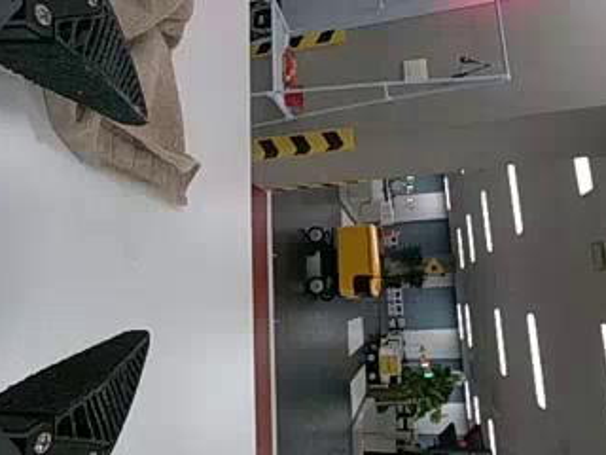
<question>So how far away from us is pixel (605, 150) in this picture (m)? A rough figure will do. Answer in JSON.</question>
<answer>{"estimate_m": 2.5}</answer>
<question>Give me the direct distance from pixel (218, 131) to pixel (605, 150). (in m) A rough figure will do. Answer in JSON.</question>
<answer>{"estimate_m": 2.8}</answer>
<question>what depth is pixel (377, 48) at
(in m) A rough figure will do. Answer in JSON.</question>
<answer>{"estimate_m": 2.3}</answer>
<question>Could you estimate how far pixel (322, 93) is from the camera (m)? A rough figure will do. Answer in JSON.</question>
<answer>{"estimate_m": 2.3}</answer>
